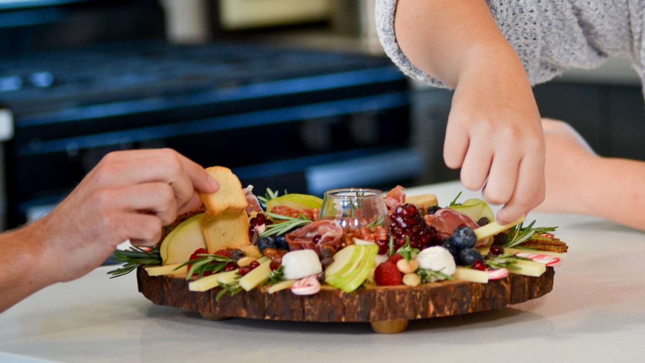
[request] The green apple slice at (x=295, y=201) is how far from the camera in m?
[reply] 1.310 m
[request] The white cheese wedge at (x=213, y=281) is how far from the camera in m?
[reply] 1.129 m
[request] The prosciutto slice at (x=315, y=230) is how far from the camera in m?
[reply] 1.167 m
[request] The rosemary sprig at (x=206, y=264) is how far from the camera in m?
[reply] 1.165 m
